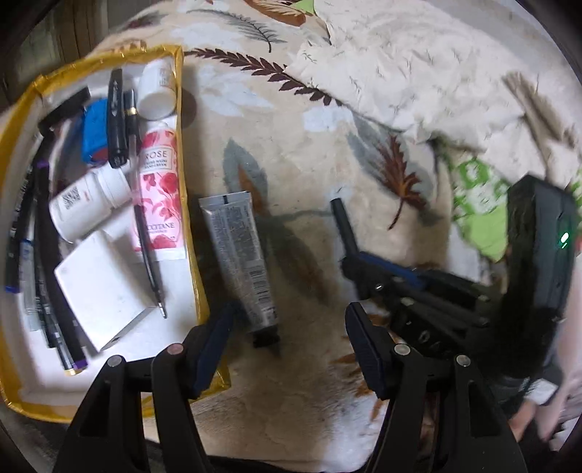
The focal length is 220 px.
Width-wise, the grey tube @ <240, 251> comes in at 2.7 centimetres.
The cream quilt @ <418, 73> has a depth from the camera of 19.4 centimetres.
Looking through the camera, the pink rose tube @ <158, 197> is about 12.3 centimetres away.
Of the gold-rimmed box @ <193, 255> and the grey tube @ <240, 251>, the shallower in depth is the gold-rimmed box.
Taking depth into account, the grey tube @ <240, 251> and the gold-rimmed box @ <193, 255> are 3.6 centimetres apart.
